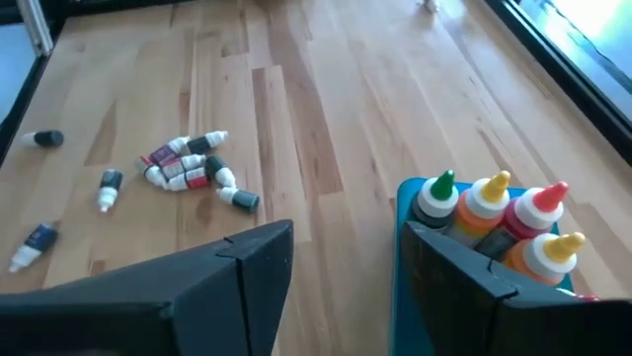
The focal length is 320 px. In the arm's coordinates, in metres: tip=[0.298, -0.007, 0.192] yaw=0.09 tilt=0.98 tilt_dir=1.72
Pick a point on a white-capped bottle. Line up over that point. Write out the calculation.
White-capped bottle: at (218, 171)
Spot straight below the gripper: (354, 339)
Gap right in the picture: about -0.142 m
Gap up in the picture: about 0.165 m
Picture right, in the arm's axes = (cos(yaw), sin(yaw)) = (cos(0.09), sin(0.09)) = (0.996, 0.090)
Picture up, in the arm's axes = (-sin(yaw), cos(yaw)) = (-0.090, 0.996)
Move = gap right * picture right + gap up * picture up = -0.142 * (0.996, 0.090) + 0.165 * (-0.090, 0.996) = (-0.156, 0.152) m
Goal = tip + move = (0.298, -0.007) + (-0.156, 0.152) = (0.142, 0.145) m
Distance to move = sqrt((-0.156)^2 + 0.152^2) = 0.218 m
Lined up already (within 0.02 m)? 0.218 >= 0.02, so no
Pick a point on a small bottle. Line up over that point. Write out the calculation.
Small bottle: at (42, 237)
Spot straight below the gripper: (354, 339)
Gap right in the picture: about -0.314 m
Gap up in the picture: about 0.092 m
Picture right, in the arm's axes = (cos(yaw), sin(yaw)) = (cos(0.09), sin(0.09)) = (0.996, 0.090)
Picture up, in the arm's axes = (-sin(yaw), cos(yaw)) = (-0.090, 0.996)
Move = gap right * picture right + gap up * picture up = -0.314 * (0.996, 0.090) + 0.092 * (-0.090, 0.996) = (-0.321, 0.063) m
Goal = tip + move = (0.298, -0.007) + (-0.321, 0.063) = (-0.023, 0.056) m
Distance to move = sqrt((-0.321)^2 + 0.063^2) = 0.327 m
Lined up already (within 0.02 m)? 0.327 >= 0.02, so no
